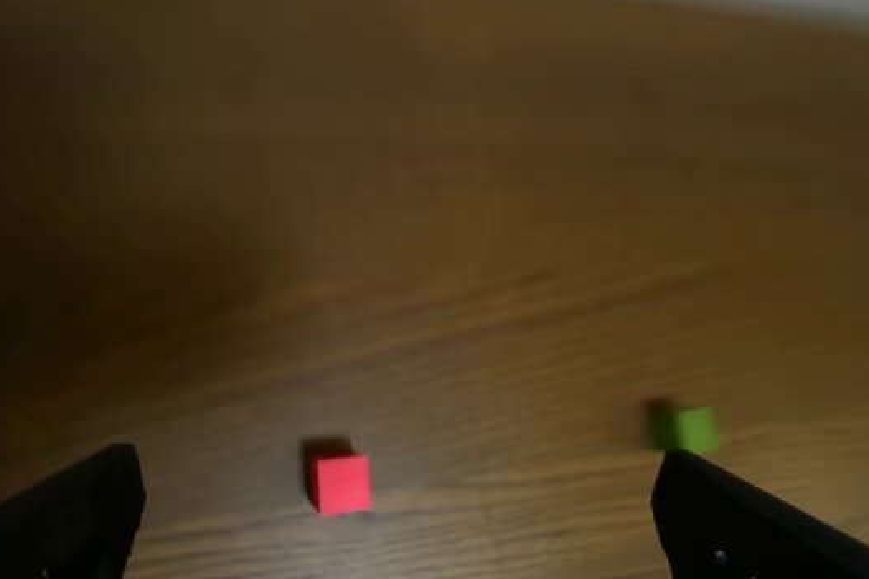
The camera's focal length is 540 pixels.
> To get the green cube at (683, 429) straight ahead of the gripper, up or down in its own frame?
down
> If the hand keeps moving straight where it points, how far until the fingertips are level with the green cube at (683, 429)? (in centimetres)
19.5 centimetres
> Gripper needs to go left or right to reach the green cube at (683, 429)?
right
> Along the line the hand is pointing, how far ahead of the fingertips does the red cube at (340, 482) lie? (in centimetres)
12.1 centimetres
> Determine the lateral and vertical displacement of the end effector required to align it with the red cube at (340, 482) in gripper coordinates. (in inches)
left 1.3 inches; down 5.3 inches
